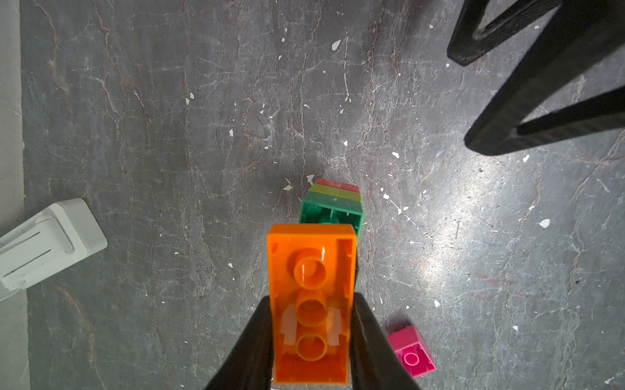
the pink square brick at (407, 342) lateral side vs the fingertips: Right
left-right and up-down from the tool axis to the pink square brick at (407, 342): Right: 0.090 m, down: 0.129 m
